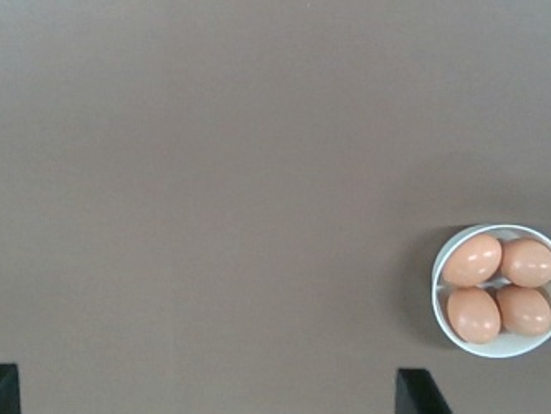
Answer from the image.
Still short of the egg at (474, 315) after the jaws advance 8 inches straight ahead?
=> Yes.
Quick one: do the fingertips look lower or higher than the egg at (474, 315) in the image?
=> Lower.
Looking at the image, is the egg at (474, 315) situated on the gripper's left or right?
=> Right.
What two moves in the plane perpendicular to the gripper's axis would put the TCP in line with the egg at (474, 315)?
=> Right 7.9 inches; down 4.9 inches.
